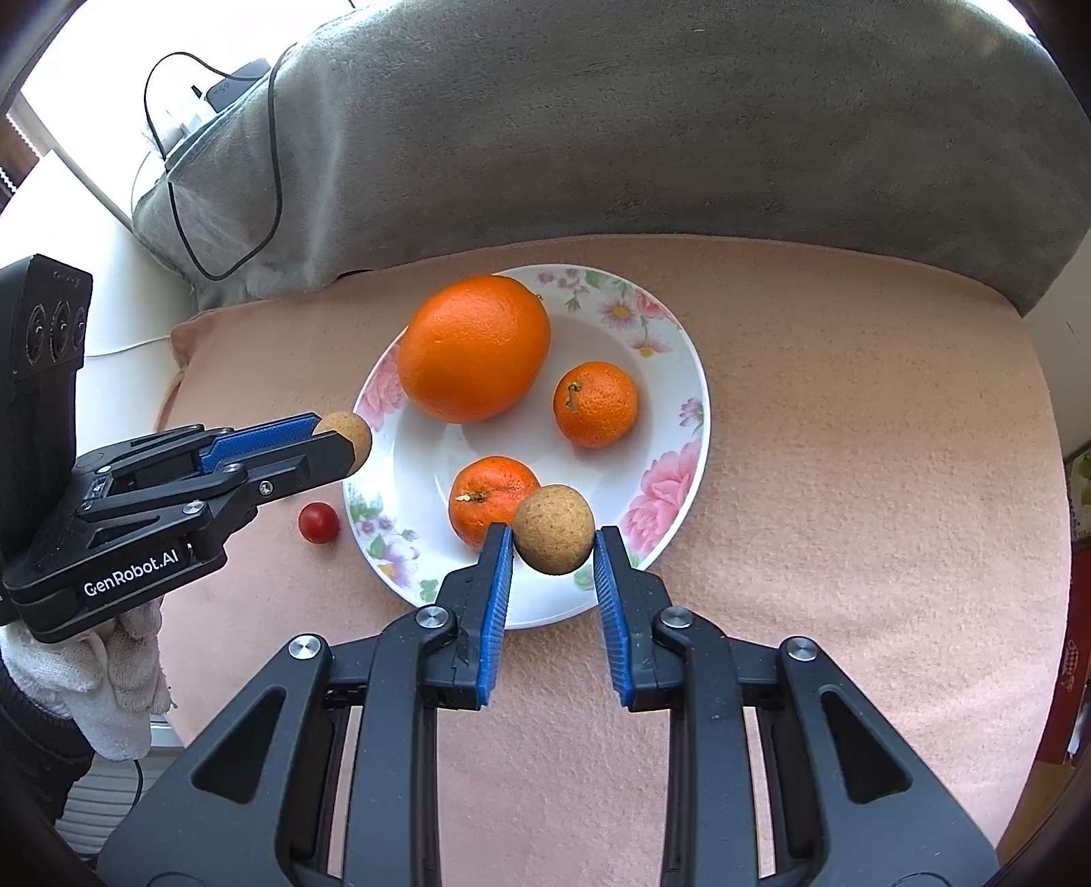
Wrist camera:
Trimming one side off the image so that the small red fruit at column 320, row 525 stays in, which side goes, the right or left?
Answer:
Right
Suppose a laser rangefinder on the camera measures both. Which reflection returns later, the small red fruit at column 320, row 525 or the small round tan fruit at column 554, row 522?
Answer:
The small red fruit
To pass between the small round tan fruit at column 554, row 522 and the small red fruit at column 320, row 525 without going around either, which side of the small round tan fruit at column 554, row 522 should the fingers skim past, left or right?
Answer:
Left
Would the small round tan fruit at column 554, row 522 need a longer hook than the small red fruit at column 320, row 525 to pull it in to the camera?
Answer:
No
